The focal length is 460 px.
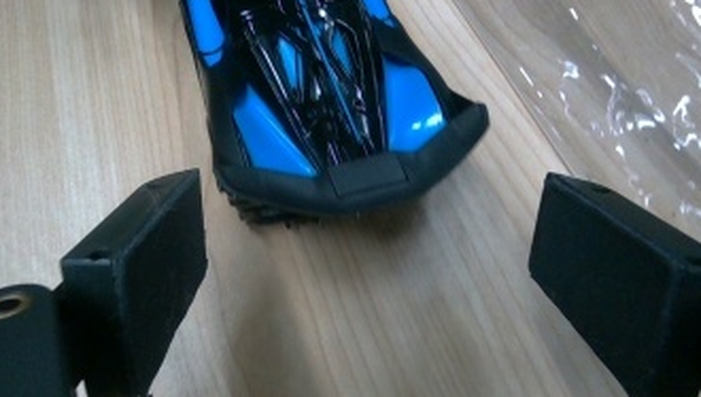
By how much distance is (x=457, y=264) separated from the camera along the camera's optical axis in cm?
13.3

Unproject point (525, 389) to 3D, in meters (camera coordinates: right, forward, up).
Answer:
(0.044, 0.120, -0.048)

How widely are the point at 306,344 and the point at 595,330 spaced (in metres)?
0.07

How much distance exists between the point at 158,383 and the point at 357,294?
0.06 meters

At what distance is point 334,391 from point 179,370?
0.127ft

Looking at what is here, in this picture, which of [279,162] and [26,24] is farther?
[26,24]

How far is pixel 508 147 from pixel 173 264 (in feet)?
0.38

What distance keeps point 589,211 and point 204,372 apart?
0.09 m

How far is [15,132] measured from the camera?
5.43 inches

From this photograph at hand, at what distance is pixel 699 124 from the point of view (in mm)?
165

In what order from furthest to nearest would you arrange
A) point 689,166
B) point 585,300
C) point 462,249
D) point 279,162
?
point 689,166
point 462,249
point 279,162
point 585,300

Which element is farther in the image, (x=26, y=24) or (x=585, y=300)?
(x=26, y=24)

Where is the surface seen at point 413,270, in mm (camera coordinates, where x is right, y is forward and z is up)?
(17, 131, -20)

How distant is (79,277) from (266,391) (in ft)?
0.21

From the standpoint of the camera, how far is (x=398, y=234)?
136 mm

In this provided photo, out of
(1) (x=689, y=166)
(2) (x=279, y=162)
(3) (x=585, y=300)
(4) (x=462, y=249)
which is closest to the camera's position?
(3) (x=585, y=300)

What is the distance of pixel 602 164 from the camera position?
153 millimetres

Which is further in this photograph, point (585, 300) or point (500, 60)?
point (500, 60)

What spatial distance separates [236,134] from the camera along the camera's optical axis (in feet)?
0.36

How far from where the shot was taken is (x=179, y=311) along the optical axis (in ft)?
0.26

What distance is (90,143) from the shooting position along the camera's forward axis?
139 millimetres

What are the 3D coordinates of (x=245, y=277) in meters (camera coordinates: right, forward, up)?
(-0.029, 0.125, -0.021)

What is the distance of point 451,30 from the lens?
175 mm
